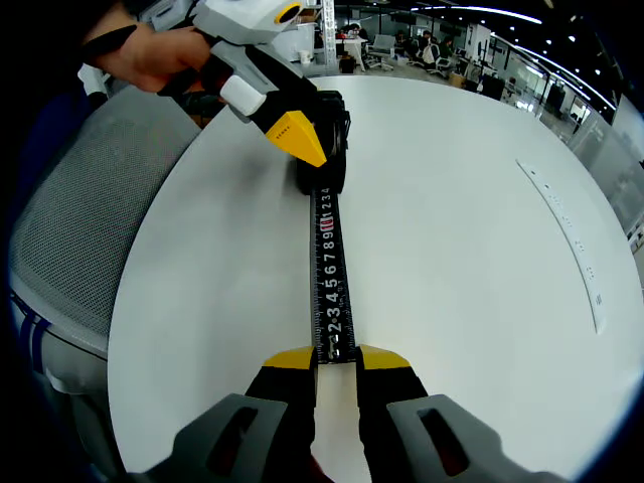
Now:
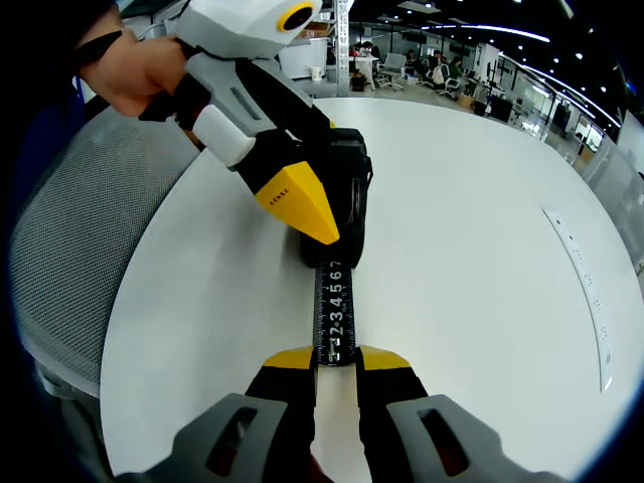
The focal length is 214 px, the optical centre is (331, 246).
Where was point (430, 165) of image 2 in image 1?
[407, 125]
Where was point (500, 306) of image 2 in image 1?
[472, 227]
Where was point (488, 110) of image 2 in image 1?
[480, 88]
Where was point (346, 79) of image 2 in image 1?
[334, 61]
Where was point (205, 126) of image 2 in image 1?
[230, 89]
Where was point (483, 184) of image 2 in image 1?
[456, 140]
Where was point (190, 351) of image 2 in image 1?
[204, 274]
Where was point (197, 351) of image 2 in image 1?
[210, 272]
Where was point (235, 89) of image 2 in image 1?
[248, 65]
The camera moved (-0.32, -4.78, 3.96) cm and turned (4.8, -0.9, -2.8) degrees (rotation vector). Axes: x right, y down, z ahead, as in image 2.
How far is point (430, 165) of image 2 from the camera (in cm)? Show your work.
Match in image 1: (407, 125)
Lens distortion: too large to triangulate
Estimated depth ≈ 25.1 cm
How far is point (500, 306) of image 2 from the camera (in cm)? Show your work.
Match in image 1: (472, 227)
Lens distortion: too large to triangulate
Estimated depth ≈ 13.2 cm
